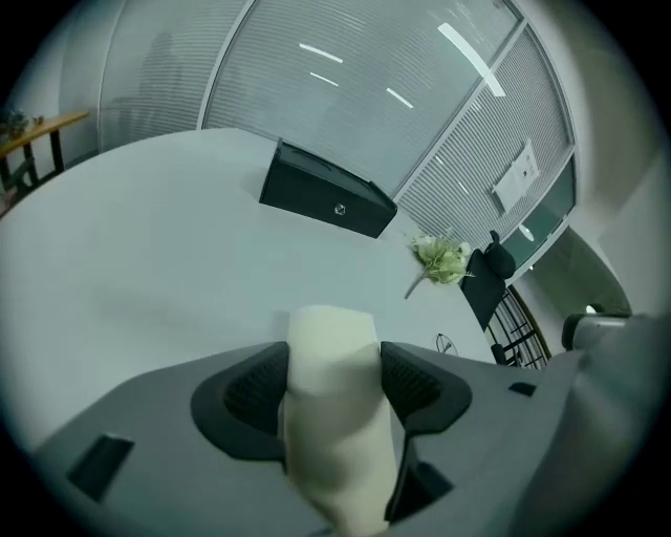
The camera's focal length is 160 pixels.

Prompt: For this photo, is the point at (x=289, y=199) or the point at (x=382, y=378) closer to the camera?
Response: The closer one is the point at (x=382, y=378).

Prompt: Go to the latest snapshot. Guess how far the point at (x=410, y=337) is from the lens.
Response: The point at (x=410, y=337) sits about 0.186 metres away.

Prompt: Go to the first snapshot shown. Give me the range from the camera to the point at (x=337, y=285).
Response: It's 0.183 metres away.

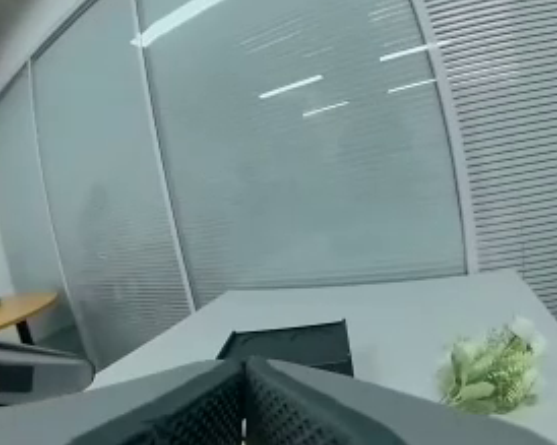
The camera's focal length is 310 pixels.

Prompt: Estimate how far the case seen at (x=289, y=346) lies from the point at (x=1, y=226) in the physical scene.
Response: Around 2.914 metres.

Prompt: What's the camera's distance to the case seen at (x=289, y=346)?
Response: Depth: 0.583 metres.

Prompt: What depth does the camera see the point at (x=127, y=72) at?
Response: I'd say 1.303 metres.

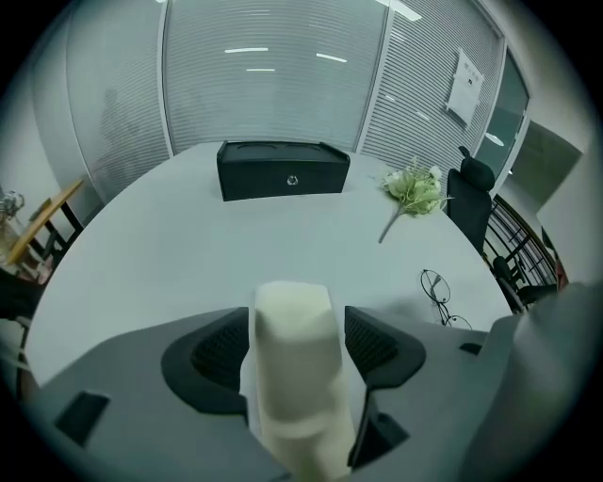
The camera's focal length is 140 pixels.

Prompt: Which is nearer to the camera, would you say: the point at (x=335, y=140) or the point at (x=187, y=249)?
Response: The point at (x=187, y=249) is closest.

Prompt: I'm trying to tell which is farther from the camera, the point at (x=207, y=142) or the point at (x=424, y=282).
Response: It's the point at (x=207, y=142).

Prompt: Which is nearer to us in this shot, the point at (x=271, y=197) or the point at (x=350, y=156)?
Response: The point at (x=271, y=197) is in front.

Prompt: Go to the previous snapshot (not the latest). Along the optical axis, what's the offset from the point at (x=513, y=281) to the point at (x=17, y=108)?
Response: Around 0.987 metres deeper.

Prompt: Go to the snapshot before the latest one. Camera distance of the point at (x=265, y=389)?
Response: Maybe 0.092 metres.

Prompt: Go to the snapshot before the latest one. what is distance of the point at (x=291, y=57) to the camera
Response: Around 1.029 metres.

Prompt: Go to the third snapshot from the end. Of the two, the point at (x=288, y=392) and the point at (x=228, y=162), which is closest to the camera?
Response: The point at (x=288, y=392), I think.

